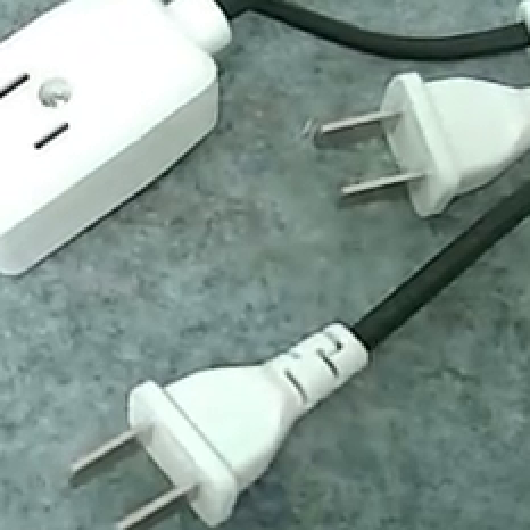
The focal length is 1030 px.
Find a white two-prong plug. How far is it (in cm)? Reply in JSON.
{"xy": [214, 428], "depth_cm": 14.3}
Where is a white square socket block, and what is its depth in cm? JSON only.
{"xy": [62, 121], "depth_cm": 15.0}
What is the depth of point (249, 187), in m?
0.163
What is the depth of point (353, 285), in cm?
15.9
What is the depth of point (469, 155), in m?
0.155
